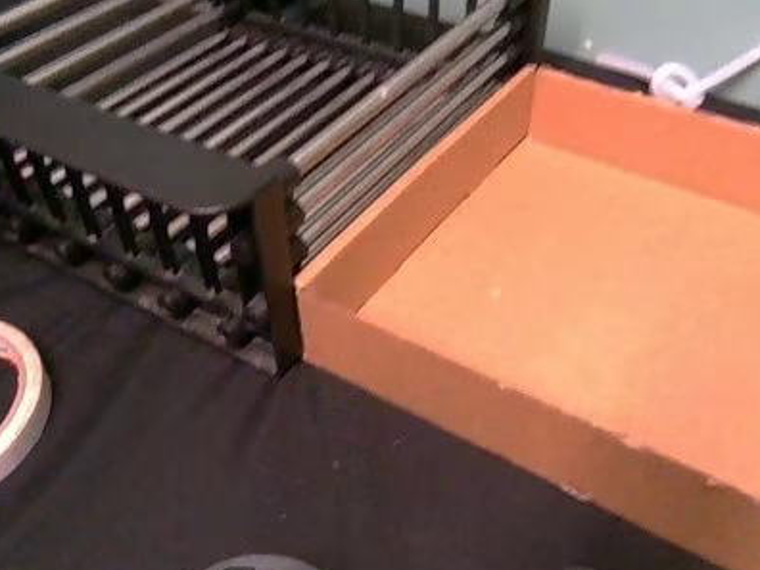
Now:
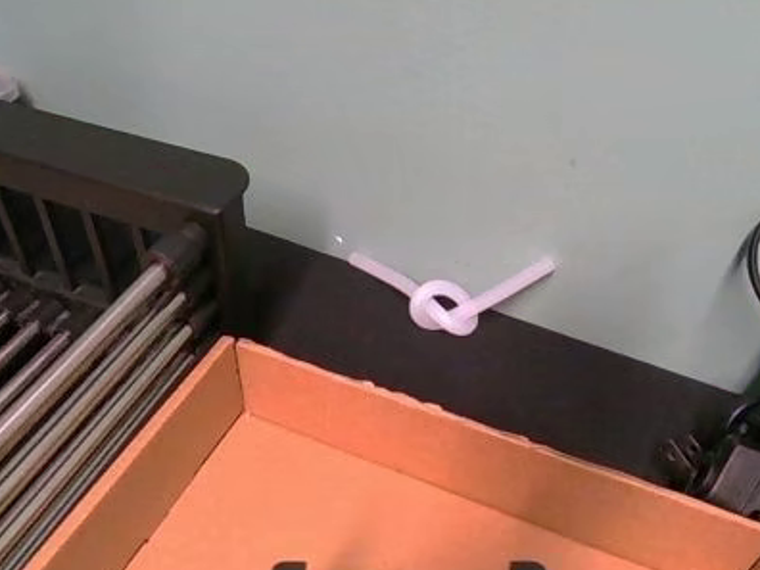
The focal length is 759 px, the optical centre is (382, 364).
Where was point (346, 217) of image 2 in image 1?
[601, 22]
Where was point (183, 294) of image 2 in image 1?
[509, 24]
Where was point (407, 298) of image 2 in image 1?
[647, 80]
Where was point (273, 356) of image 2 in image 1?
[563, 79]
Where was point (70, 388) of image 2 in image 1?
[449, 55]
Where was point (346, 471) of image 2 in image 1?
[605, 175]
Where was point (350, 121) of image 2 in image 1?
out of view
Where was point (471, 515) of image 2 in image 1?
[701, 204]
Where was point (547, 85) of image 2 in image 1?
out of view
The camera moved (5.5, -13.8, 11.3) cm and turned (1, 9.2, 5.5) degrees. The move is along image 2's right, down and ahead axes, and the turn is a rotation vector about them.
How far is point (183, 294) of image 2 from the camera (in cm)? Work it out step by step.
Same point in image 1: (509, 24)
Lens distortion: small
Without the rotation = (509, 24) rotated by (-1, -9.2, -5.5) degrees = (354, 39)
Shift in y = 39 − 294 = -255 px
Pixels from centre = 39 − 364 = -325 px
Depth = (focal length × move down − pixels from centre × move ahead) ÷ shift = (759 × (-13.8) − (-325) × 11.3) ÷ (-255) = (-10474.2 − (-3672.5)) ÷ (-255) = -6801.7 ÷ (-255) = 26.7 cm
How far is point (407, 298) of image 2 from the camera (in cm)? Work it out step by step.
Same point in image 1: (647, 80)
Lens distortion: small
Without the rotation = (647, 80) rotated by (-1, -9.2, -5.5) degrees = (489, 88)
Shift in y = 88 − 298 = -210 px
Pixels from centre = 88 − 364 = -276 px
Depth = (focal length × move down − pixels from centre × move ahead) ÷ shift = (759 × (-13.8) − (-276) × 11.3) ÷ (-210) = (-10474.2 − (-3118.8)) ÷ (-210) = -7355.4 ÷ (-210) = 35.0 cm
